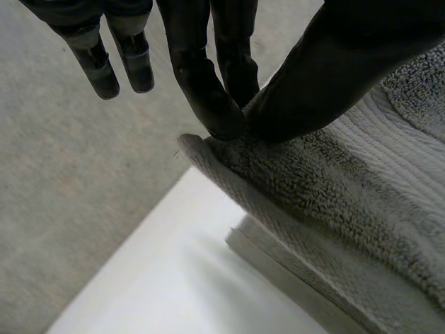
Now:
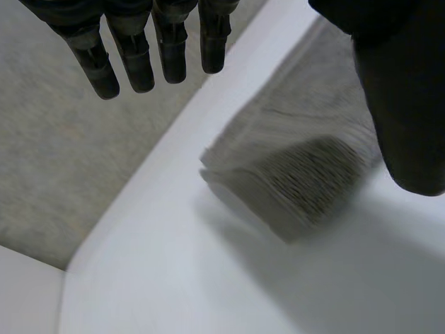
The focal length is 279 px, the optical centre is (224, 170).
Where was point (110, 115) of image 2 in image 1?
[112, 171]
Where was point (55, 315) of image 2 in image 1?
out of view
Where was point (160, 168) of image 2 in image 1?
[165, 235]
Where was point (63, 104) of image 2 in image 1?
[62, 157]
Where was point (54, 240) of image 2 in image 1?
[25, 313]
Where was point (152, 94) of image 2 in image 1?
[158, 151]
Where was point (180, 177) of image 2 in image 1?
[195, 255]
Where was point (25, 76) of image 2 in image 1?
[26, 126]
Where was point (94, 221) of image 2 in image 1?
[78, 289]
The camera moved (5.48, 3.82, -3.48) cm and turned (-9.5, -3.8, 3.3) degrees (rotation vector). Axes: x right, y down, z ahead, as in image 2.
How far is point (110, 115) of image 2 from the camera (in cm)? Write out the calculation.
Match in image 1: (112, 171)
Lens distortion: small
Without the rotation = (112, 171) rotated by (9.5, 3.8, -3.3) degrees = (131, 131)
Shift in x = 131 - 110 = 21 px
Pixels from centre = 131 - 224 = -93 px
Depth = (focal length * move right - pixels from centre * move ahead) / shift = (279 * 5.48 - (-93) * (-3.48)) / 21 = (1528.92 - 323.64) / 21 = 1205.28 / 21 = 57.4 cm
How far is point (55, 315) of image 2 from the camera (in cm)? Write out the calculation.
Match in image 1: out of view, so can't triangulate
Depth by eye ~ 44.4 cm
